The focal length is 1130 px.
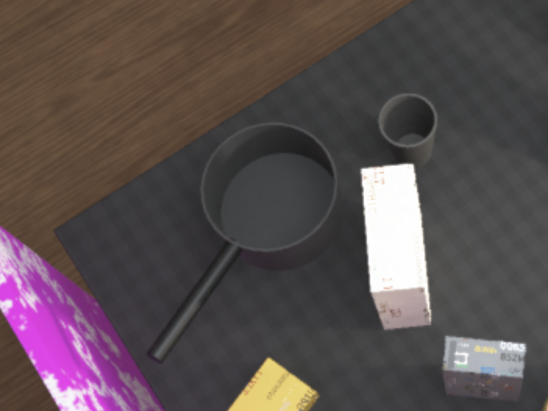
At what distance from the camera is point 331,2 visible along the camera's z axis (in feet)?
7.703

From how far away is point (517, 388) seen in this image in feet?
4.228

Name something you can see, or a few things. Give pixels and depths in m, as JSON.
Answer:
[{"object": "cup", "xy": [409, 128], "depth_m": 1.499}, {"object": "box", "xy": [395, 246], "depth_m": 1.271}]

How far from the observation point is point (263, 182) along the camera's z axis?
1.524m

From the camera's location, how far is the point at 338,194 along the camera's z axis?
1.422 m

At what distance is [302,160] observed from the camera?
152.5 cm

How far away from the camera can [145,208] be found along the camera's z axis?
1.544 meters

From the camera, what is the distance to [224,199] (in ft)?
5.006

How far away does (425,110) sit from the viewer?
143.6cm
